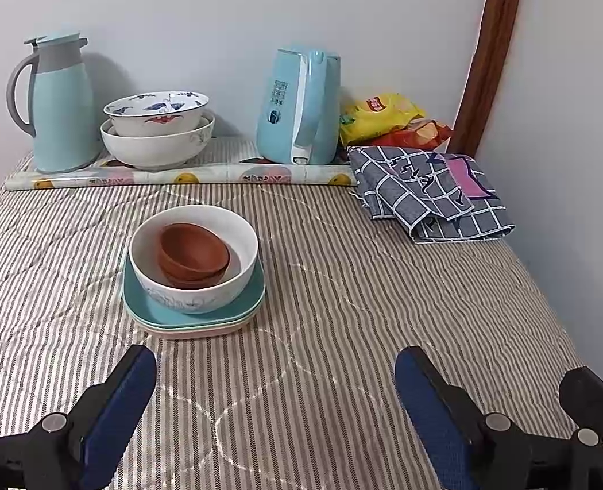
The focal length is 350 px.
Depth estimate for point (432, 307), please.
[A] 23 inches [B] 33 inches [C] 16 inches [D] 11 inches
C
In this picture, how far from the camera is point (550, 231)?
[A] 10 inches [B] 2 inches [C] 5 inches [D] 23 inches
D
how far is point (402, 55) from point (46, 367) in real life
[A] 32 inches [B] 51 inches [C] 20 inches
A
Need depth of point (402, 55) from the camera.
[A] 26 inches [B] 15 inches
A
